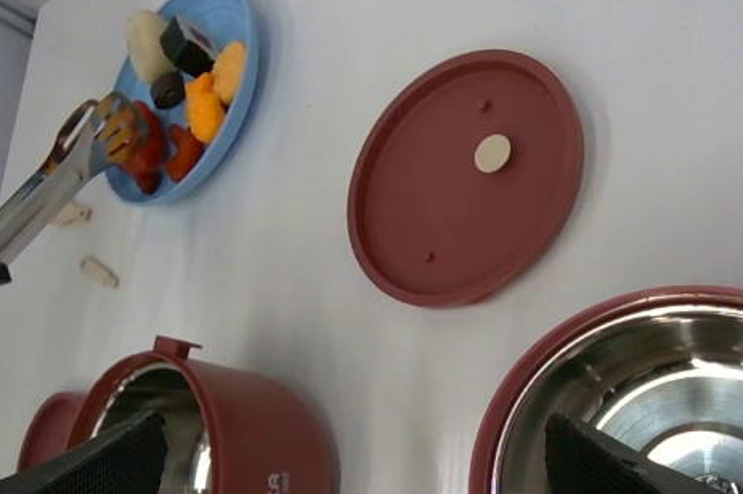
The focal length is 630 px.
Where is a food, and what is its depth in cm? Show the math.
Location: (145, 28)
Edges: (143, 10), (153, 80)
Size in pixels = √((153 - 143)² + (80 - 10)²) = 71 px
Actual size ≈ 5.7 cm
Distance = focal length × actual size / size in pixels = 630 × 5.7 / 71 = 50.6 cm
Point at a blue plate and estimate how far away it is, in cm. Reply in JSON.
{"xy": [212, 0], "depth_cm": 52.9}
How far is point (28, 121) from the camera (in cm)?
77.2
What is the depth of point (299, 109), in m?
0.453
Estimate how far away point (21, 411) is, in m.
0.627
